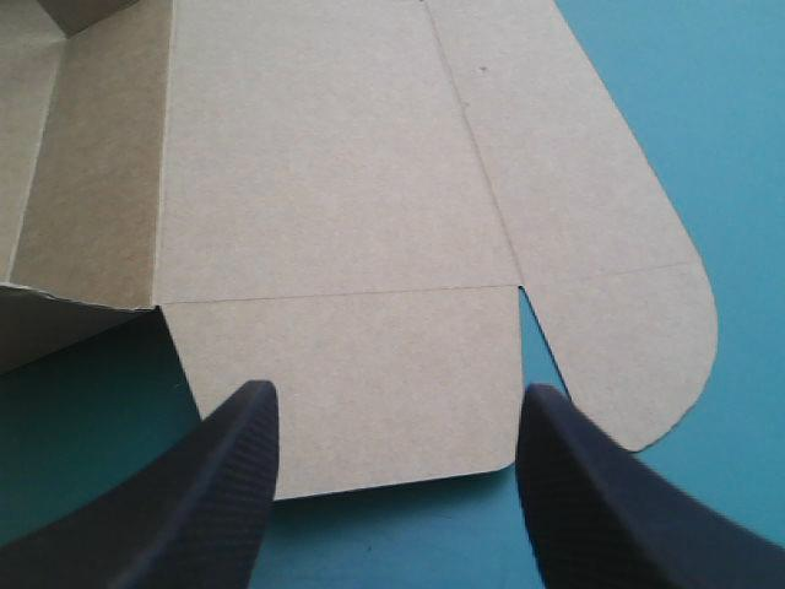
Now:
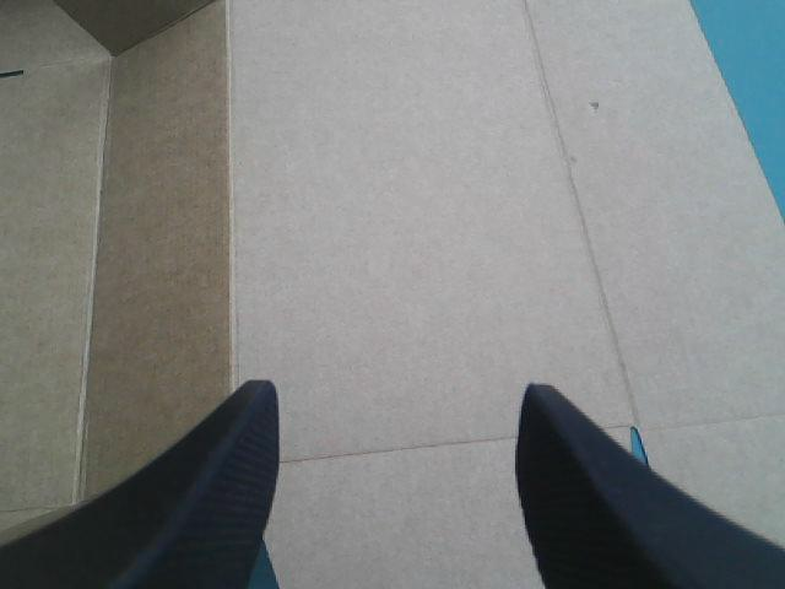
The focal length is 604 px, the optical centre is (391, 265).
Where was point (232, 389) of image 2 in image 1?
[156, 244]
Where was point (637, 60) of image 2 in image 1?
[515, 40]
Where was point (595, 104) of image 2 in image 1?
[483, 68]
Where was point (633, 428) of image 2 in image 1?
[520, 287]
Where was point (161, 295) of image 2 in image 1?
[93, 189]
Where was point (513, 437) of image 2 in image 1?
[415, 290]
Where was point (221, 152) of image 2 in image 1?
[160, 83]
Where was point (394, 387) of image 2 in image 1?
[309, 253]
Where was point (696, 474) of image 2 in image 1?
[574, 313]
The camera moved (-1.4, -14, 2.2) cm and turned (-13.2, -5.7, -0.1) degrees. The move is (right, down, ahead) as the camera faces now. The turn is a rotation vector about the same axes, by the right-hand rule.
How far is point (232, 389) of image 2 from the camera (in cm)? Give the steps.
In image 1: (156, 244)
Lens distortion: small
Without the rotation = (156, 244) rotated by (13.2, 5.7, 0.1) degrees = (216, 104)
Parallax in y = 104 - 389 = -285 px
Pixels from centre = 104 - 265 = -161 px
Depth = (focal length × move down - pixels from centre × move ahead) / parallax = (604 × (-14) - (-161) × 2.2) / (-285) = (-8456 - (-354.2)) / (-285) = -8101.8 / (-285) = 28.4 cm
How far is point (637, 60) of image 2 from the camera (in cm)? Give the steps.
In image 1: (515, 40)
Lens distortion: small
Without the rotation = (515, 40) rotated by (13.2, 5.7, 0.1) degrees = (600, -146)
Parallax in y = -146 - 60 = -206 px
Pixels from centre = -146 - 265 = -411 px
Depth = (focal length × move down - pixels from centre × move ahead) / parallax = (604 × (-14) - (-411) × 2.2) / (-206) = (-8456 - (-904.2)) / (-206) = -7551.8 / (-206) = 36.7 cm
